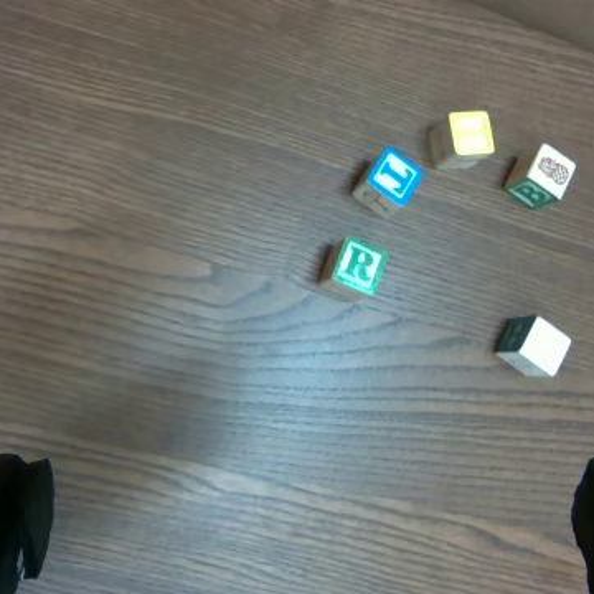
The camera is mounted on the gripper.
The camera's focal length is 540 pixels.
the blue-lettered cube at (385,188) width: 3.3 centimeters.
the green-edged cube at (352,271) depth (from camera): 33.2 centimeters.
distance from camera to the yellow cube at (462,134): 36.0 centimeters.
